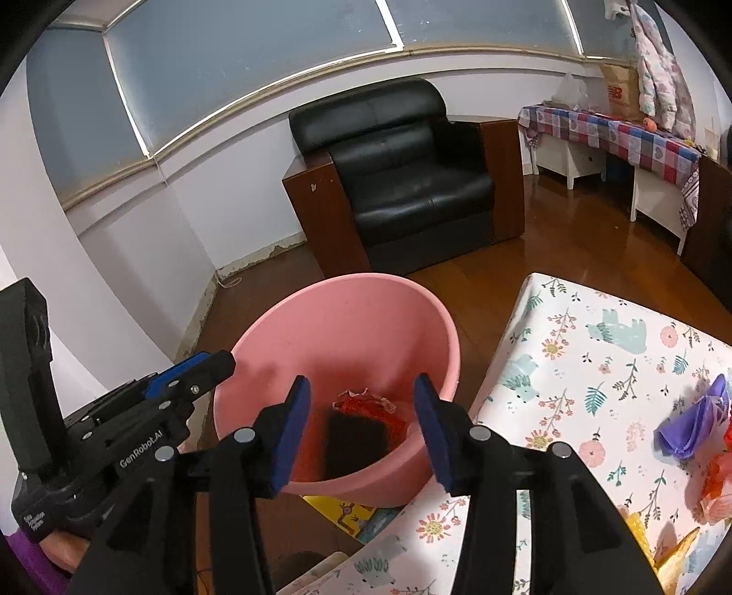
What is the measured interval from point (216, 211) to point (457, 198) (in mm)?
1384

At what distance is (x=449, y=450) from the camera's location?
0.243 feet

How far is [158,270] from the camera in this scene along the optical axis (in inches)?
45.17

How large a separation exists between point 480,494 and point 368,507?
352 mm

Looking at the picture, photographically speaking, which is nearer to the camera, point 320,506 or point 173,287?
point 320,506

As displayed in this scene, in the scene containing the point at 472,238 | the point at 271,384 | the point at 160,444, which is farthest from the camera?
the point at 472,238

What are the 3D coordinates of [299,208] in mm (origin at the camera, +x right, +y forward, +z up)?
(-217, 889, 344)

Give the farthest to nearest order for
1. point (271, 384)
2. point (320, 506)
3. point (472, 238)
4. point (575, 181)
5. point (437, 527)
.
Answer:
point (575, 181) → point (472, 238) → point (320, 506) → point (271, 384) → point (437, 527)

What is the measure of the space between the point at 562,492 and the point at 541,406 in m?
0.148

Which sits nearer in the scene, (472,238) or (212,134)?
(472,238)

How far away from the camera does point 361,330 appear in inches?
13.26

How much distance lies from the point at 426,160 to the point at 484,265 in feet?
1.945

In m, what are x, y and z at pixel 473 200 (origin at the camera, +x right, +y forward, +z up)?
(0.404, 0.927, 0.407)

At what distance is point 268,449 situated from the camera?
7.5 centimetres

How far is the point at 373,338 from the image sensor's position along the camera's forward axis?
13.41 inches

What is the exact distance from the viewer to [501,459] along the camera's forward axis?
6.4 centimetres

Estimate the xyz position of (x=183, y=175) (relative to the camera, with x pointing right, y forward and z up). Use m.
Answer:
(-1.085, 1.289, 0.813)

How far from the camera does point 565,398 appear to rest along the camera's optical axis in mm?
166

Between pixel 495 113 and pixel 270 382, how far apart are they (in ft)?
6.410

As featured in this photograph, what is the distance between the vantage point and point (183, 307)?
1297 mm

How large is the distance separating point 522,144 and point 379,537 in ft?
7.131

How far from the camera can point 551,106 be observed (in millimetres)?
1172

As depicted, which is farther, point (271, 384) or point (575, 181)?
point (575, 181)
